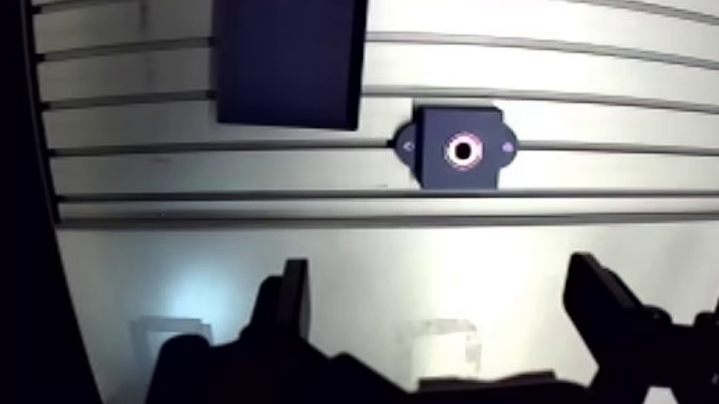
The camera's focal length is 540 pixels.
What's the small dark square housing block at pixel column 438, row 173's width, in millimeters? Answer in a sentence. In reality, the small dark square housing block at pixel column 438, row 173 is 79 millimeters wide.
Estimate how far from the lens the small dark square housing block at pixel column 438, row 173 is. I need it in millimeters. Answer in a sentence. The small dark square housing block at pixel column 438, row 173 sits 485 millimeters from the camera.
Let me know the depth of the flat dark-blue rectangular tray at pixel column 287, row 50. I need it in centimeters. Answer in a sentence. Seen from the camera, the flat dark-blue rectangular tray at pixel column 287, row 50 lies at a depth of 45.9 centimeters.
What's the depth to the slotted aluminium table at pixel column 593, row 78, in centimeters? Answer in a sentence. The camera is separated from the slotted aluminium table at pixel column 593, row 78 by 47.8 centimeters.
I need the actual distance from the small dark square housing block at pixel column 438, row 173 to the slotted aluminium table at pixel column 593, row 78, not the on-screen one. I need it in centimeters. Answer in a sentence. The Euclidean distance from the small dark square housing block at pixel column 438, row 173 to the slotted aluminium table at pixel column 593, row 78 measures 18.7 centimeters.
